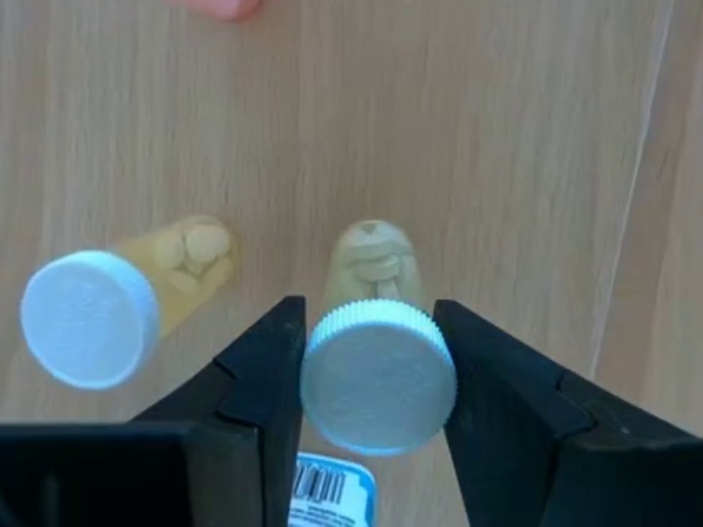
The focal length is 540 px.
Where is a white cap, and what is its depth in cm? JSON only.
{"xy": [379, 367], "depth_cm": 8.1}
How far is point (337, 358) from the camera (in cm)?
8.1
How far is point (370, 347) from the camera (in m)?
0.08
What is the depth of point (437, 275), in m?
0.16
